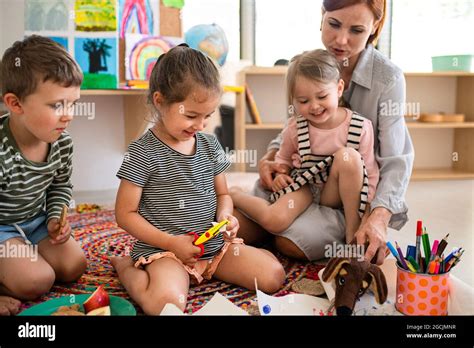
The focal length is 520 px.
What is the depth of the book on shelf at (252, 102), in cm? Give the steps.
Endpoints: (245, 86), (258, 124)
Physical size ≈ 20.2 cm
Apparent size = √((258 − 245)² + (124 − 86)²) = 40 px
Distance = focal length × physical size ÷ apparent size = 520 × 20.2 ÷ 40 = 262.6 cm
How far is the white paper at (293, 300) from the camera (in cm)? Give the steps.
Endpoints: (256, 300), (327, 312)
Physical size ≈ 12.6 cm
Apparent size = √((327 − 256)² + (312 − 300)²) = 72 px
Distance = focal length × physical size ÷ apparent size = 520 × 12.6 ÷ 72 = 91.0 cm
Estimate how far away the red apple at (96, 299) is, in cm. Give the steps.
Endpoints: (83, 305), (109, 295)
Physical size ≈ 4.3 cm
Apparent size = √((109 − 83)² + (305 − 295)²) = 28 px
Distance = focal length × physical size ÷ apparent size = 520 × 4.3 ÷ 28 = 79.9 cm
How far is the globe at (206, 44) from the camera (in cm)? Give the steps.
Endpoints: (185, 32), (226, 59)
Physical size ≈ 21.8 cm
Apparent size = √((226 − 185)² + (59 − 32)²) = 49 px
Distance = focal length × physical size ÷ apparent size = 520 × 21.8 ÷ 49 = 231.3 cm
